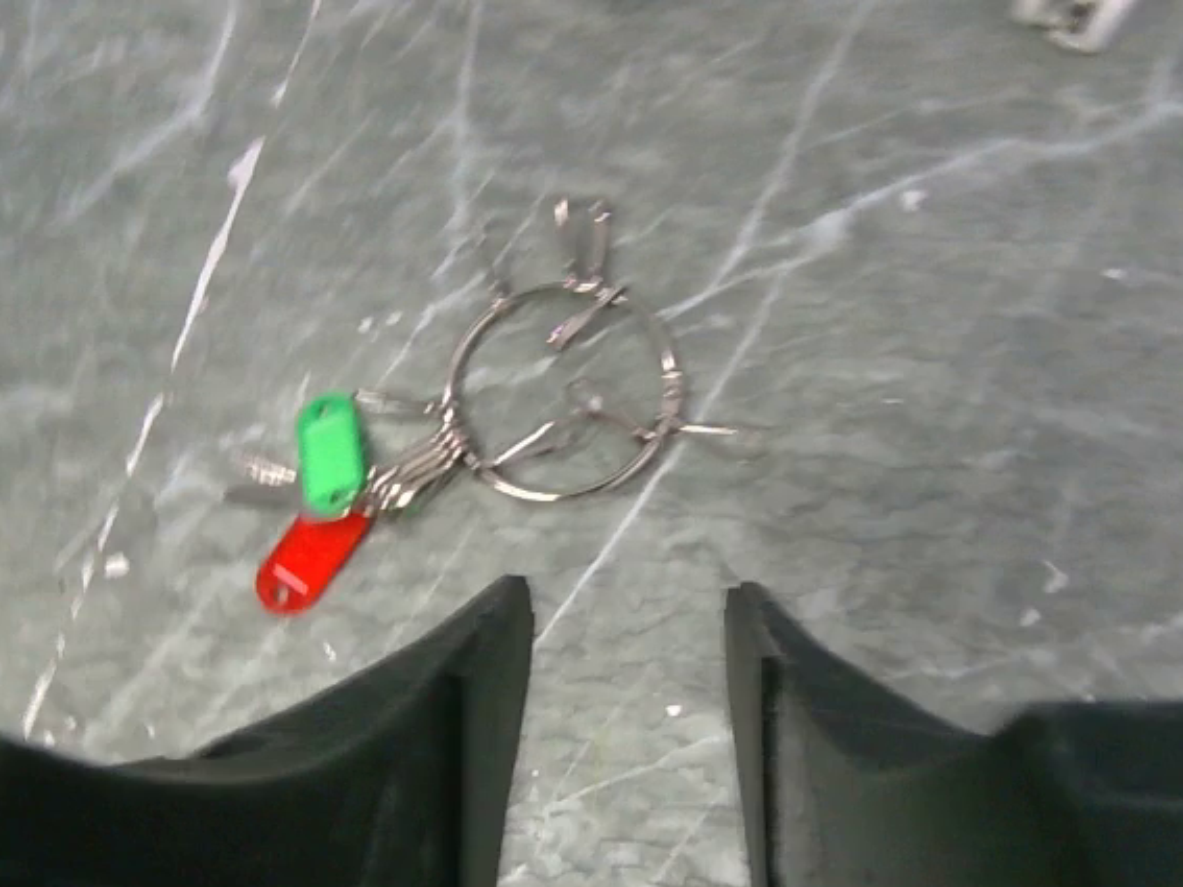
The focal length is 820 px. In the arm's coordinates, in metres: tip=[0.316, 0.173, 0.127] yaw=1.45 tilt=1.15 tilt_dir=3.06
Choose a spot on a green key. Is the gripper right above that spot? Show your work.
Green key: at (332, 458)
Spot straight below the gripper: (681, 647)
Error right in the image ≈ -0.119 m
Error up in the image ≈ 0.063 m
Image right, in the arm's axes = (cos(yaw), sin(yaw)) = (cos(1.45), sin(1.45)) = (0.121, 0.993)
Image up, in the arm's axes = (-sin(yaw), cos(yaw)) = (-0.993, 0.121)
Move = error right × image right + error up × image up = -0.119 × (0.121, 0.993) + 0.063 × (-0.993, 0.121) = (-0.077, -0.111) m
New position = tip + move = (0.316, 0.173) + (-0.077, -0.111) = (0.239, 0.062) m
Distance to move = √((-0.077)² + (-0.111)²) = 0.135 m
Lined up (within 0.02 m)? 0.135 ≥ 0.02, so no
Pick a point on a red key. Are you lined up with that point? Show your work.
Red key: at (314, 552)
Spot straight below the gripper: (681, 647)
Error right in the image ≈ -0.125 m
Error up in the image ≈ 0.031 m
Image right, in the arm's axes = (cos(yaw), sin(yaw)) = (cos(1.45), sin(1.45)) = (0.121, 0.993)
Image up, in the arm's axes = (-sin(yaw), cos(yaw)) = (-0.993, 0.121)
Move = error right × image right + error up × image up = -0.125 × (0.121, 0.993) + 0.031 × (-0.993, 0.121) = (-0.046, -0.120) m
New position = tip + move = (0.316, 0.173) + (-0.046, -0.120) = (0.270, 0.053) m
Distance to move = √((-0.046)² + (-0.120)²) = 0.129 m
Lined up (within 0.02 m)? 0.129 ≥ 0.02, so no
